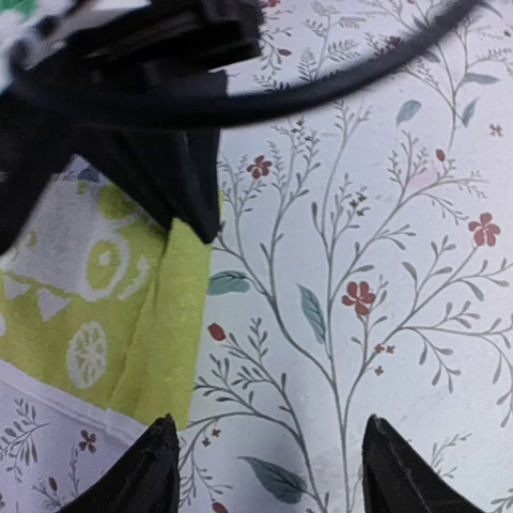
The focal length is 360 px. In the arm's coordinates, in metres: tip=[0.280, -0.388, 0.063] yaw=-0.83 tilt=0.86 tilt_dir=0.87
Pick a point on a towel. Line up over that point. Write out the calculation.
Towel: at (86, 315)
Spot straight below the gripper: (291, 423)
Gap right in the picture ≈ -0.104 m
Gap up in the picture ≈ 0.048 m
Picture right, in the arm's axes = (cos(yaw), sin(yaw)) = (cos(-0.83), sin(-0.83)) = (0.675, -0.738)
Picture up, in the arm's axes = (-sin(yaw), cos(yaw)) = (0.738, 0.675)
Move = gap right × picture right + gap up × picture up = -0.104 × (0.675, -0.738) + 0.048 × (0.738, 0.675) = (-0.035, 0.109) m
Goal = tip + move = (0.280, -0.388) + (-0.035, 0.109) = (0.245, -0.279) m
Length of the move = √((-0.035)² + 0.109²) = 0.114 m
Lined up already (within 0.02 m)? 0.114 ≥ 0.02, so no
